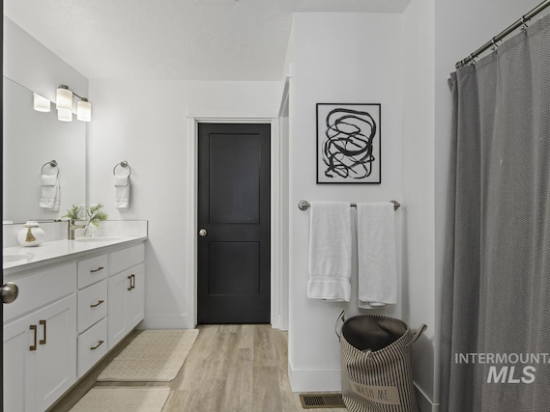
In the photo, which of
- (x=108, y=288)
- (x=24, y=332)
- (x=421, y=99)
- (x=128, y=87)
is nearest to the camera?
(x=24, y=332)

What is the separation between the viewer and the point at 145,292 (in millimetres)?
3311

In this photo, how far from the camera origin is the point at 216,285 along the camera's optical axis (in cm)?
347

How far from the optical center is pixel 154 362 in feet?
8.48

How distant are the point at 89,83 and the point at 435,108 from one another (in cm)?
301

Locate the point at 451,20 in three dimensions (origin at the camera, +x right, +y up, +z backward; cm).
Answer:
(87, 92, -182)

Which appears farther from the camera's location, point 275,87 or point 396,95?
point 275,87

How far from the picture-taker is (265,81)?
342 centimetres

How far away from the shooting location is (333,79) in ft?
7.36

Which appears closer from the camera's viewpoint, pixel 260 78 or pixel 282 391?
pixel 282 391

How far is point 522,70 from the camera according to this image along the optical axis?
1.37m

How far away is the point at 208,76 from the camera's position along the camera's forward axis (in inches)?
129

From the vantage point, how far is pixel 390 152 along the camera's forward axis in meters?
2.26

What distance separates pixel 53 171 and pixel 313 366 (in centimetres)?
241

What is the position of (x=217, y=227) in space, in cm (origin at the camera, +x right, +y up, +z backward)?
(-55, -20, -345)

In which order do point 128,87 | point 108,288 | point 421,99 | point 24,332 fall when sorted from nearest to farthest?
point 24,332 → point 421,99 → point 108,288 → point 128,87

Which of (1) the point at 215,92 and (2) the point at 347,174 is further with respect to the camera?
(1) the point at 215,92

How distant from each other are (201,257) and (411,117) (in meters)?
2.24

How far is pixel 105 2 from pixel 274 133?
173 cm

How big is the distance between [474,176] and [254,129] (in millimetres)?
2205

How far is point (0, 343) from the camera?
924 mm

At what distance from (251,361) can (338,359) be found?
2.36ft

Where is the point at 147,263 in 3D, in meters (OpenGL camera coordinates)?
(-1.18, -0.54, -3.32)
